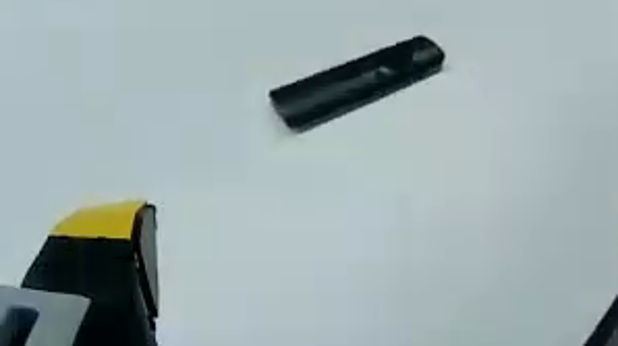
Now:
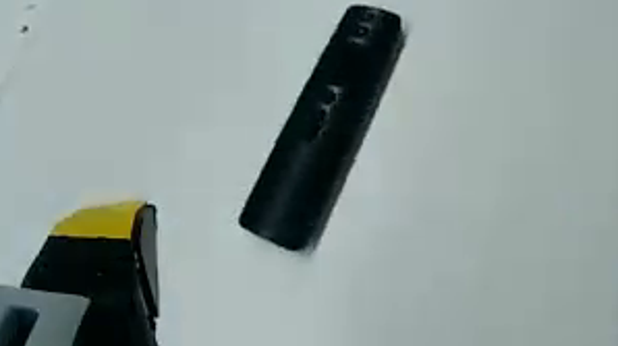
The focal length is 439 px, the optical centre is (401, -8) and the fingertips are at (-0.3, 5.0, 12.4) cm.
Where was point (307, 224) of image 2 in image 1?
[311, 118]
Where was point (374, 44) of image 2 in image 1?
[420, 59]
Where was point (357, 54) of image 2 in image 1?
[408, 60]
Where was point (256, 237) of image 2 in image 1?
[273, 108]
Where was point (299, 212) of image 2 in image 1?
[311, 111]
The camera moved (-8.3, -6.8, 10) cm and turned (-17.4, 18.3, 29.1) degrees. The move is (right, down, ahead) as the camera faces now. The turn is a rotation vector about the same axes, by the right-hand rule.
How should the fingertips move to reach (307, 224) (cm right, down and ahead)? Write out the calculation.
Match in image 1: (311, 118)
Lens distortion: too large to triangulate
Depth: about 19.8 cm
Right of the camera: about -4.8 cm
Down from the camera: about 11.9 cm
Offset = (right, down, depth) - fingertips = (-4.8, 11.9, 19.8) - (-0.3, 5.0, 12.4) = (-4.5, 6.9, 7.4) cm
If I closed now, would that point be between the fingertips? no
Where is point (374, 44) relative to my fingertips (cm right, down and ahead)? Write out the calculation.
Match in image 1: (420, 59)
Lens distortion: small
With the camera's turn undone = (420, 59) rotated by (17.4, -18.3, -29.1) degrees = (279, -53)
Parallax in y = -53 - 44 = -97 px
Pixels from centre = -53 - (-8) = -45 px
Depth = (focal length * move down - pixels from centre * move ahead) / parallax = (439 * (-6.8) - (-45) * 10) / (-97) = (-2985.2 - (-450)) / (-97) = -2535.2 / (-97) = 26.1 cm
Right of the camera = (x - centre x) * depth / focal length = (374 - 401) * 26.1 / 439 = -1.6 cm
Down from the camera = (y - centre y) * depth / focal length = (44 - (-8)) * 26.1 / 439 = 3.1 cm
Offset = (right, down, depth) - fingertips = (-1.6, 3.1, 26.1) - (-0.3, 5.0, 12.4) = (-1.3, -1.9, 13.7) cm
If I closed now, would that point be between the fingertips? no
